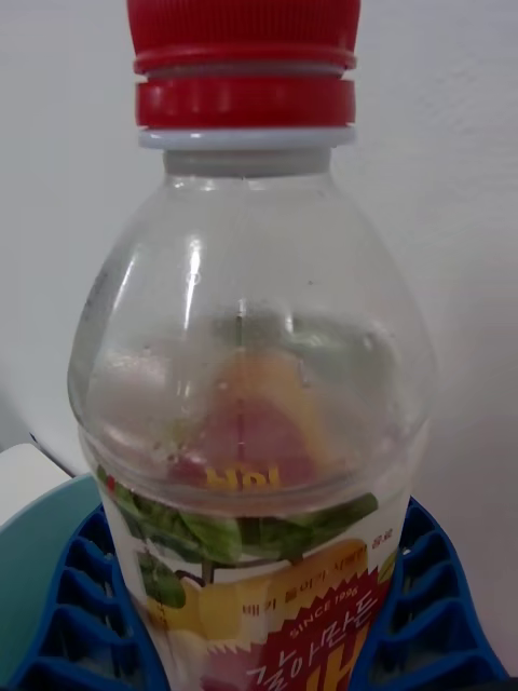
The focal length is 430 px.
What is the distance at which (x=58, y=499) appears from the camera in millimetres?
325

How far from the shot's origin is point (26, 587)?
0.307m

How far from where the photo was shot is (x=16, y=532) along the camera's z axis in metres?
0.305

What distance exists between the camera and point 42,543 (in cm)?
31.8

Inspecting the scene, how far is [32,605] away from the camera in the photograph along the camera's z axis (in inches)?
12.07

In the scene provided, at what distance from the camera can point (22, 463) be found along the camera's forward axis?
2.464 feet

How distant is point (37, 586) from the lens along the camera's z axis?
1.025ft
